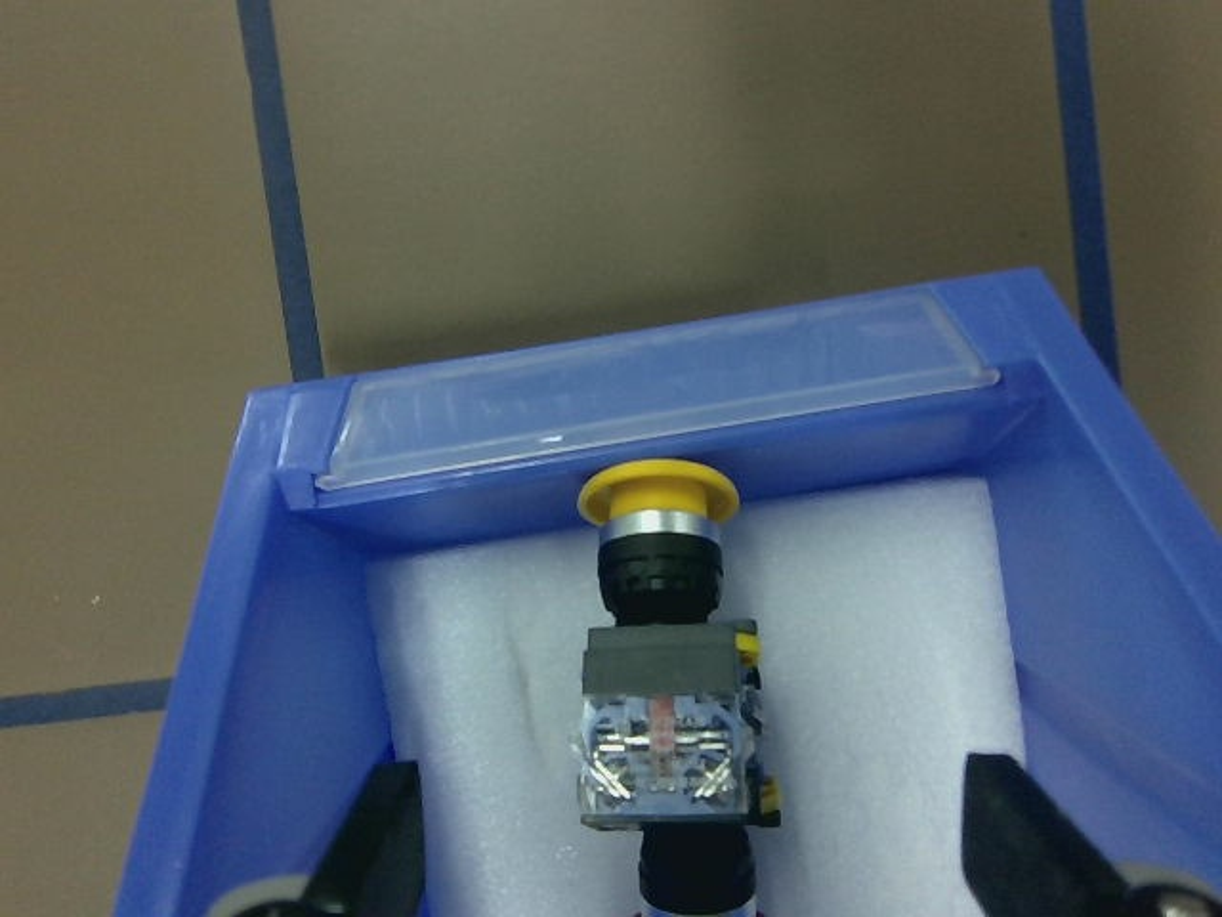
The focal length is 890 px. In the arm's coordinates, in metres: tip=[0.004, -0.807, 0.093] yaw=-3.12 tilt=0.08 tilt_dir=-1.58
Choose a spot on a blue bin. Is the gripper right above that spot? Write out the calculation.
Blue bin: at (203, 747)
Spot straight below the gripper: (674, 723)
Offset right in the image ≈ -0.089 m
Offset up in the image ≈ 0.006 m (measured parallel to the ground, though from here the point appears below the landing spot)
Image right, in the arm's axes = (cos(yaw), sin(yaw)) = (cos(-3.12), sin(-3.12)) = (-1.000, -0.022)
Image up, in the arm's axes = (-sin(yaw), cos(yaw)) = (0.022, -1.000)
Move = offset right × image right + offset up × image up = -0.089 × (-1.000, -0.022) + 0.006 × (0.022, -1.000) = (0.089, -0.004) m
Target = tip + move = (0.004, -0.807) + (0.089, -0.004) = (0.093, -0.811) m
Distance to move = √(0.089² + (-0.004)²) = 0.089 m
Lined up (within 0.02 m)? 0.089 ≥ 0.02, so no
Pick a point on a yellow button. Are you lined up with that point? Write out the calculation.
Yellow button: at (663, 639)
Spot straight below the gripper: (674, 723)
Offset right in the image ≈ -0.002 m
Offset up in the image ≈ 0.017 m
Image right, in the arm's axes = (cos(yaw), sin(yaw)) = (cos(-3.12), sin(-3.12)) = (-1.000, -0.022)
Image up, in the arm's axes = (-sin(yaw), cos(yaw)) = (0.022, -1.000)
Move = offset right × image right + offset up × image up = -0.002 × (-1.000, -0.022) + 0.017 × (0.022, -1.000) = (0.002, -0.017) m
Target = tip + move = (0.004, -0.807) + (0.002, -0.017) = (0.006, -0.824) m
Distance to move = √(0.002² + (-0.017)²) = 0.017 m
Lined up (within 0.02 m)? 0.017 < 0.02, so yes
